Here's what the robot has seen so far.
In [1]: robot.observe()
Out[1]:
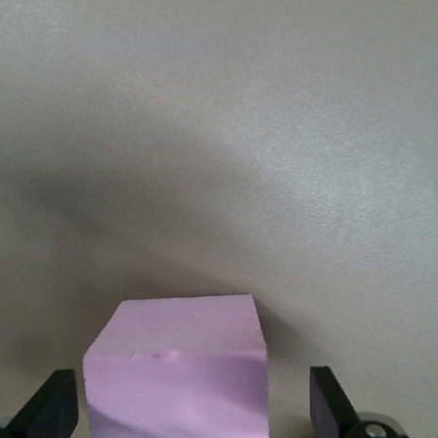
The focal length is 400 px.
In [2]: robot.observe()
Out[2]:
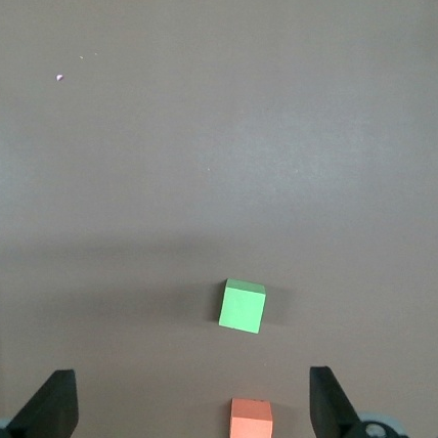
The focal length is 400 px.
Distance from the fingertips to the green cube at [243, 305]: 42.4 centimeters.
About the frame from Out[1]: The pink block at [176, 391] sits 3.9 centimeters from the gripper's fingertips.
